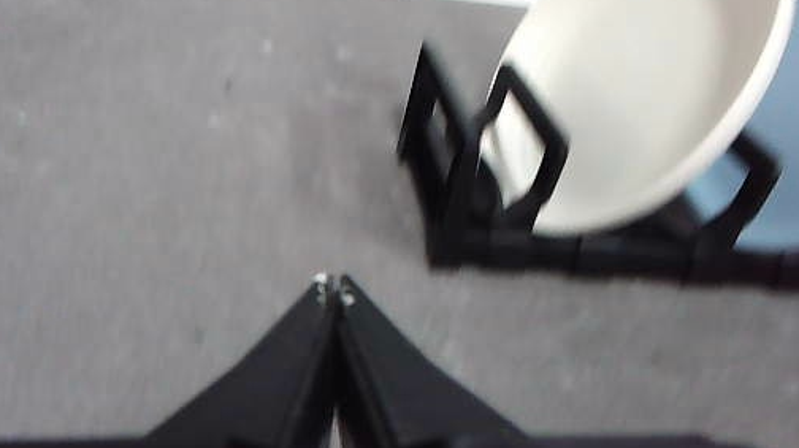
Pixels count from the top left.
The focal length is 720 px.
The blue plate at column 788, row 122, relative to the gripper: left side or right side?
right
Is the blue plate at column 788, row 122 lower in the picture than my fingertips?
no
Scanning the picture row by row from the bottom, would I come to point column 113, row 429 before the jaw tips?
yes
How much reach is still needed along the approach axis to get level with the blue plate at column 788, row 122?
305 mm
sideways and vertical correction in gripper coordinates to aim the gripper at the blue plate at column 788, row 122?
right: 277 mm and down: 64 mm
